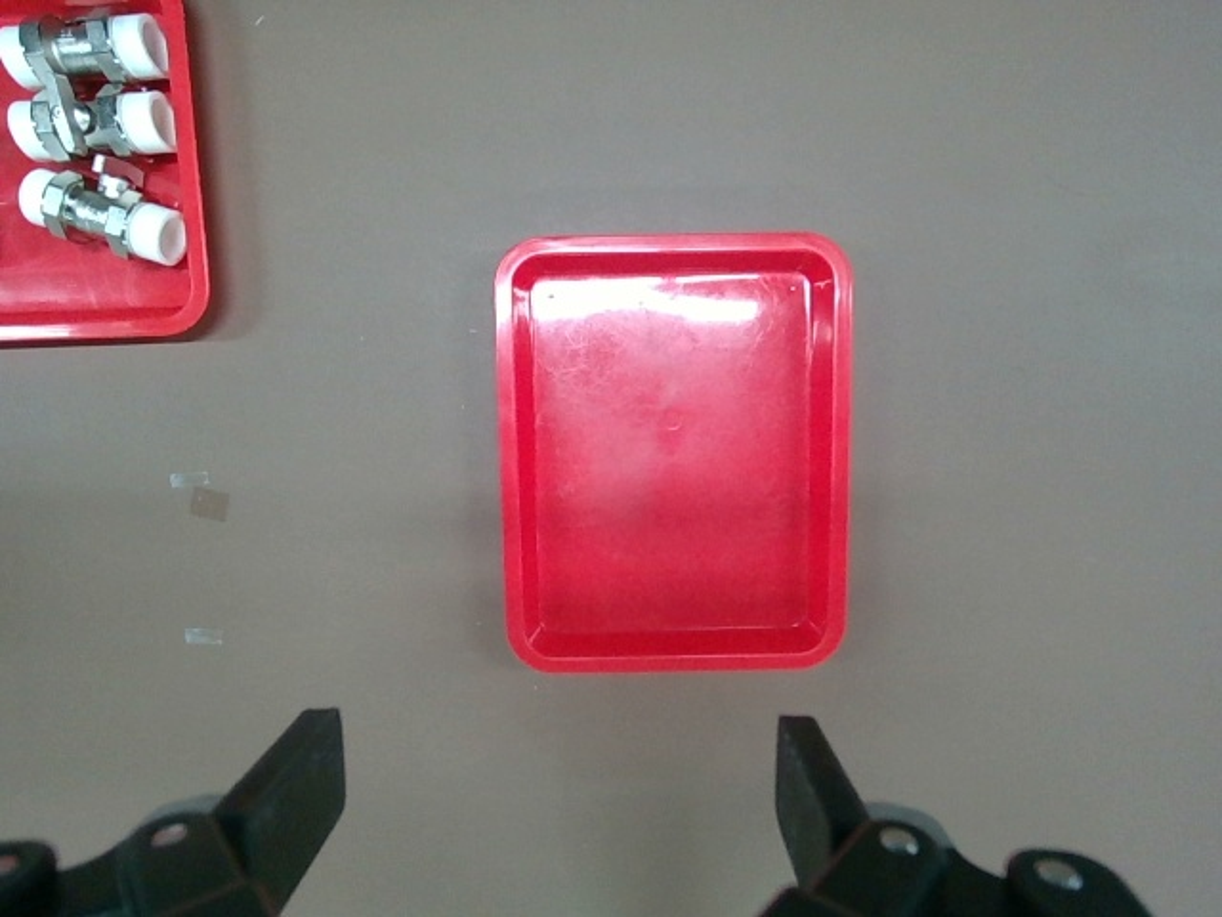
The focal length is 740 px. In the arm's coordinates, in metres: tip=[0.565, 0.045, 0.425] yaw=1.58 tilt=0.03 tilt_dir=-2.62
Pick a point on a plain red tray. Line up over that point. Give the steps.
Plain red tray: pixel (673, 367)
Where the gripper would land: (606, 490)
Offset right in the picture ≈ 0.053 m
Offset up in the picture ≈ 0.097 m
Picture right, in the arm's axes = (cos(yaw), sin(yaw)) = (cos(1.58), sin(1.58)) = (-0.009, 1.000)
Picture up, in the arm's axes = (-sin(yaw), cos(yaw)) = (-1.000, -0.009)
Move = offset right × picture right + offset up × picture up = 0.053 × (-0.009, 1.000) + 0.097 × (-1.000, -0.009) = (-0.097, 0.052) m
Goal = tip + move = (0.565, 0.045) + (-0.097, 0.052) = (0.468, 0.097) m
Distance to move = √((-0.097)² + 0.052²) = 0.110 m
Lined up already (within 0.02 m)? 0.110 ≥ 0.02, so no
